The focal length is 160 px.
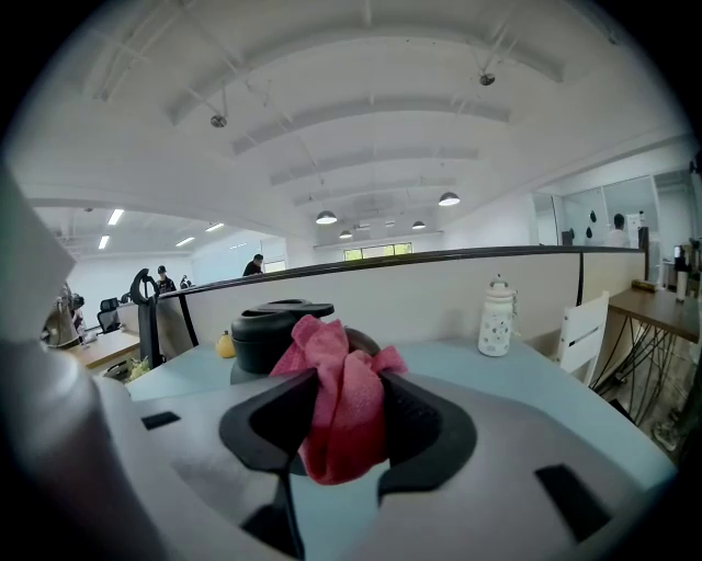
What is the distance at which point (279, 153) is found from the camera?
2758 mm

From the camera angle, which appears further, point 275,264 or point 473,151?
point 275,264

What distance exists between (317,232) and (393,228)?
278.3 cm

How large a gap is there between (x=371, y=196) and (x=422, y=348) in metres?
5.349

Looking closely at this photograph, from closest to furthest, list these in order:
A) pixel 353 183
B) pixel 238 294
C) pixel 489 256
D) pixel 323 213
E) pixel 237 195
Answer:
pixel 489 256, pixel 238 294, pixel 237 195, pixel 323 213, pixel 353 183

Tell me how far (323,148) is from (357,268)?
386.8 centimetres

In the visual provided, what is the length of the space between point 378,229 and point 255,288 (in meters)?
5.657

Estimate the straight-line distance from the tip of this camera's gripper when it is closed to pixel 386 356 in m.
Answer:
0.033

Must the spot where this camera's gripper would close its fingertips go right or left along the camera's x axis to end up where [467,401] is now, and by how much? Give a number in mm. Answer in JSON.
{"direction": "right", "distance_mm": 57}

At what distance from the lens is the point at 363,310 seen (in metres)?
0.467

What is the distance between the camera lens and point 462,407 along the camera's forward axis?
1.98 inches

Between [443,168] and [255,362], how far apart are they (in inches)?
207.22

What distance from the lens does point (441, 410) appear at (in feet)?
0.169

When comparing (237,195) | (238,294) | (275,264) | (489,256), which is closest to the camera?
(489,256)

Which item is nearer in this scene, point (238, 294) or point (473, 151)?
point (238, 294)

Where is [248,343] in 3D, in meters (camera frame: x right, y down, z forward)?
(-0.090, 0.051, 0.129)

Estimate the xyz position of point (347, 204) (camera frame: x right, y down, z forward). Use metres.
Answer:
(-0.100, -2.740, 5.206)

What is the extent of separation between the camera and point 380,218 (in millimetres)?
5541

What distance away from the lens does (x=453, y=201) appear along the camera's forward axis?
10.395 ft

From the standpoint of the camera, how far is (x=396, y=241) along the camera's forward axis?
221.14 inches

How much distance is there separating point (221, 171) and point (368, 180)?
353.0 centimetres

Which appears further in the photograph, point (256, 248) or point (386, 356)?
point (256, 248)

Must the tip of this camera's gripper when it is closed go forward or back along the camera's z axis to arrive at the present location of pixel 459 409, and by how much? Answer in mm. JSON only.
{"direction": "back", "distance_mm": 57}

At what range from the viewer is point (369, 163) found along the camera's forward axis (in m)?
3.401

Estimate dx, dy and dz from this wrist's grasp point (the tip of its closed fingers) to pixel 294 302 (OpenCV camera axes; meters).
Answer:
(-0.059, -0.033, 0.083)

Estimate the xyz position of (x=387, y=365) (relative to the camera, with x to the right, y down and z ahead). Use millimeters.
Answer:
(25, 54, 104)

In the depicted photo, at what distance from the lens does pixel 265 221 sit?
11.760 ft
